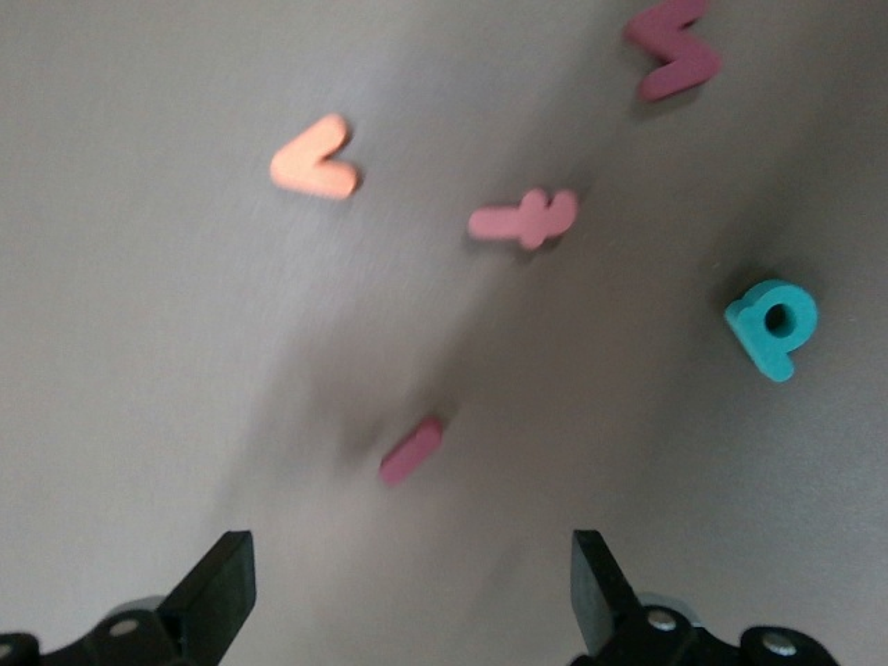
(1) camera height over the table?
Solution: 7.1 inches
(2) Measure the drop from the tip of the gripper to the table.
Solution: 1.5 inches
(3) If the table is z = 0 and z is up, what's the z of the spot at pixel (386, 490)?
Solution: 0.0 inches
